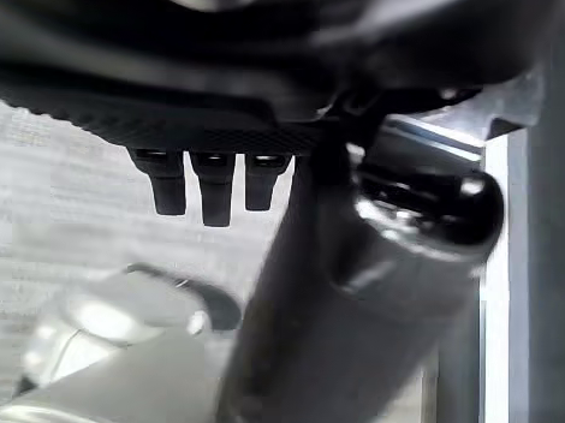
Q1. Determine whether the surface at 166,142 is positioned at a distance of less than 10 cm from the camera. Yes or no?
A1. Yes.

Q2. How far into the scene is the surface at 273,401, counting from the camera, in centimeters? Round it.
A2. 9 cm.

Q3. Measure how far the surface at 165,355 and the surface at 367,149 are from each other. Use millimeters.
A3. 212 mm.

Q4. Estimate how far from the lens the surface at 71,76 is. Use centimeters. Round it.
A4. 5 cm.

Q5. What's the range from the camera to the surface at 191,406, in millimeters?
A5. 184 mm.

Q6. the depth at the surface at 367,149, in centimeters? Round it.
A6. 7 cm.

